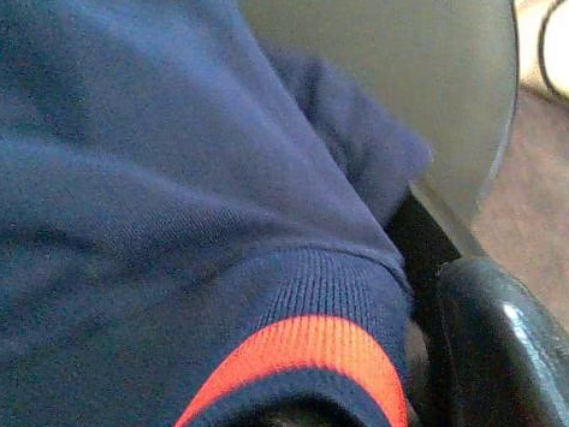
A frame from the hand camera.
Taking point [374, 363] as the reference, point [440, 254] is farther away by 4 cm.
